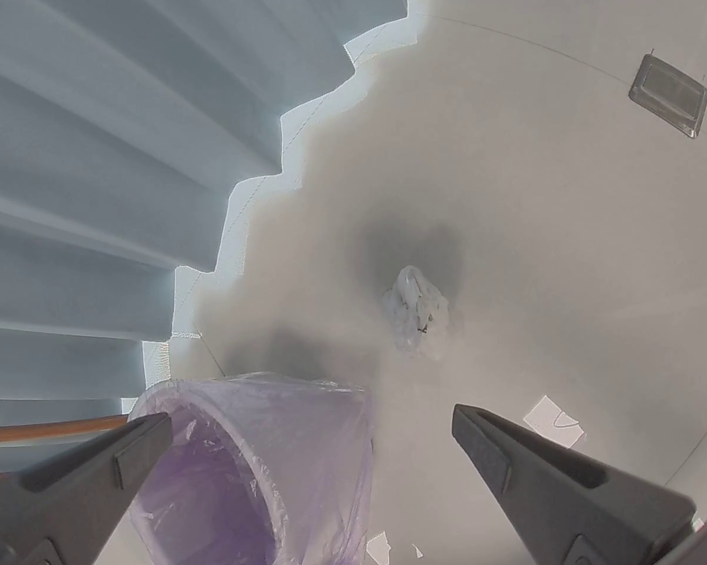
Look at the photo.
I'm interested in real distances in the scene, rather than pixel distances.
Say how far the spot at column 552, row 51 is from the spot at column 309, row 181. ~18.4in
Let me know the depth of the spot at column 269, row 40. It's roughly 14.7in from the lens.
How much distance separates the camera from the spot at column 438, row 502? It's about 13.5in away.
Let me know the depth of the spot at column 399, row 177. About 17.8in from the camera.
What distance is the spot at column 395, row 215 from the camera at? Roughly 17.5in.
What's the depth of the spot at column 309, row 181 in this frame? About 20.6in.
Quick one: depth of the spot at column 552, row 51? The camera is 14.3in from the spot at column 552, row 51.
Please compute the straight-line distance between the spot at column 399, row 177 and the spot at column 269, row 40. My estimate is 11.6in.
